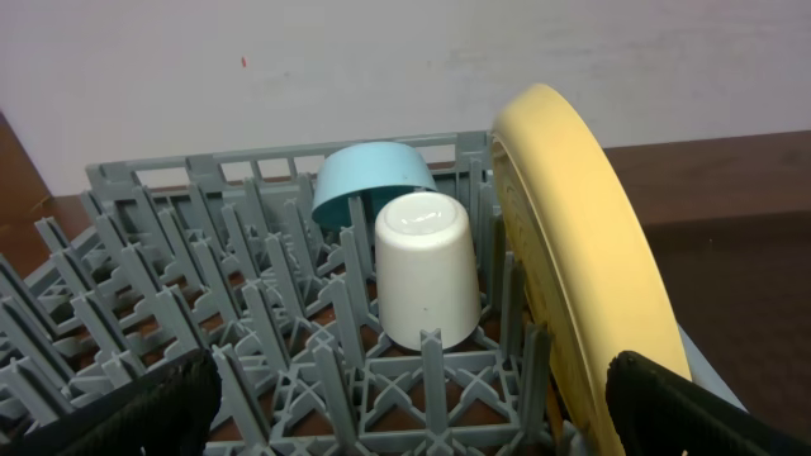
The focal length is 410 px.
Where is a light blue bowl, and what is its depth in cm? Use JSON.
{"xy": [373, 170], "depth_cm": 33.4}
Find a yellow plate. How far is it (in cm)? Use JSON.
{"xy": [596, 289], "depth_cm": 11.8}
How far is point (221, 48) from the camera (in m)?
0.544
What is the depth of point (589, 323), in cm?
11.9
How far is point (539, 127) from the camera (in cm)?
14.8
